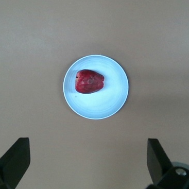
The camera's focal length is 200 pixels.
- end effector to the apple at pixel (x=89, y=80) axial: 40.4 centimetres.
